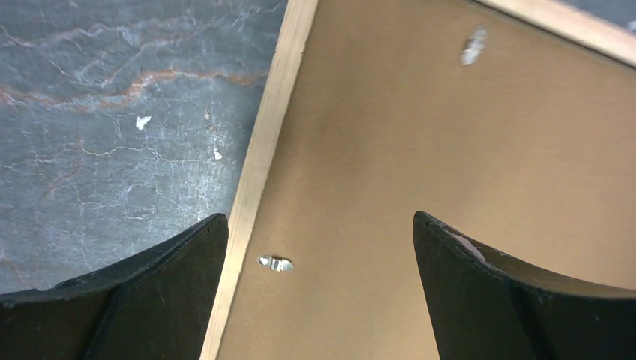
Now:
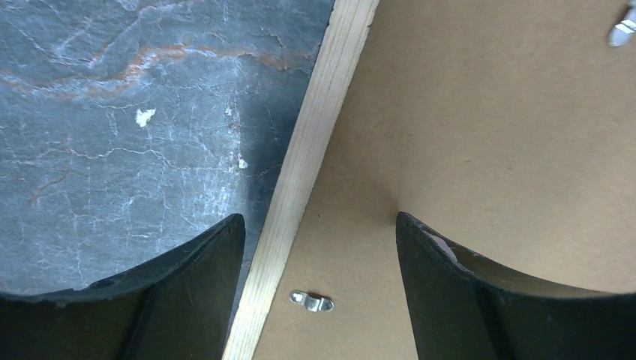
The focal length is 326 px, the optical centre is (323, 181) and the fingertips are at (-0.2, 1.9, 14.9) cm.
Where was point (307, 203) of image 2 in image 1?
[266, 179]
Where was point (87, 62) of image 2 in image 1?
[100, 83]
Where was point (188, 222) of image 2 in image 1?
[175, 204]
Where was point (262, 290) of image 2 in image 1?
[235, 252]
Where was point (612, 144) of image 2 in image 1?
[480, 132]
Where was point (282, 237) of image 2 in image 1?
[249, 207]
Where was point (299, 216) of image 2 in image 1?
[261, 189]
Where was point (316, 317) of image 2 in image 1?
[279, 277]
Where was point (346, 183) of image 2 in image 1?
[295, 164]
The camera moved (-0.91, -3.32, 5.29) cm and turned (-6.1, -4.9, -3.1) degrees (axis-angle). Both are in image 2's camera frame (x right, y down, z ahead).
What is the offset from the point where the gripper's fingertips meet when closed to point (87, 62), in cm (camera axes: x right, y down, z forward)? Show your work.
In image 1: (100, 83)
Lens distortion: small
With the camera's turn undone = (100, 83) rotated by (6.1, 4.9, 3.1) degrees = (137, 39)
Disparity in x = 137 − 87 = 50 px
Pixels from centre = 137 − 323 = -186 px
Depth = (focal length × move right − pixels from centre × move ahead) ÷ disparity = (326 × (-0.91) − (-186) × 5.29) ÷ 50 = (-296.66 − (-983.94)) ÷ 50 = 687.28 ÷ 50 = 13.7 cm
Right of the camera ≈ -10.1 cm
Down from the camera ≈ -5.1 cm
From the fingertips = (right, down, depth) − fingertips = (-10.1, -5.1, 13.7) − (-0.2, 1.9, 14.9) = (-9.9, -7.0, -1.2) cm
Between the fingers? no
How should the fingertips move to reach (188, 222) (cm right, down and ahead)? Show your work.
In image 1: (175, 204)
Lens distortion: small
With the camera's turn undone = (175, 204) rotated by (6.1, 4.9, 3.1) degrees = (207, 162)
Disparity in y = 162 − 222 = -60 px
Pixels from centre = 162 − 181 = -19 px
Depth = (focal length × move down − pixels from centre × move ahead) ÷ disparity = (326 × (-3.32) − (-19) × 5.29) ÷ (-60) = (-1082.32 − (-100.51)) ÷ (-60) = -981.81 ÷ (-60) = 16.4 cm
Right of the camera = (x − centre x) × depth ÷ focal length = (188 − 323) × 16.4 ÷ 326 = -6.8 cm
Down from the camera = (y − centre y) × depth ÷ focal length = (222 − 181) × 16.4 ÷ 326 = 2.1 cm
From the fingertips = (right, down, depth) − fingertips = (-6.8, 2.1, 16.4) − (-0.2, 1.9, 14.9) = (-6.6, 0.2, 1.5) cm
Between the fingers? no
